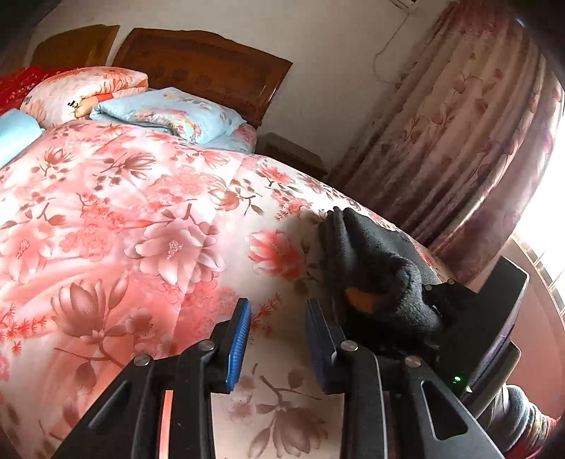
Q1. At what distance from the camera does point (328, 351) appear? Answer in cm. Format: JSON
A1. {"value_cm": 7.5}

Q2. Of point (106, 180) and point (203, 83), which has the smaller depth? Format: JSON
A2. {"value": "point (106, 180)"}

Q3. From the camera's point of view, how much farther is point (192, 101) than point (254, 300)? Answer in cm. Format: JSON
A3. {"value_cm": 64.9}

Q4. From this vantage point, how far off is point (208, 141)? Answer in cm. Format: JSON
A4. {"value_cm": 85.2}

Q5. Distance from point (203, 83) to point (254, 300)? Answer in cm. Format: JSON
A5. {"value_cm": 173.1}

Q6. the camera and point (333, 138) less than 120 centimetres apart? Format: JSON
A6. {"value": false}

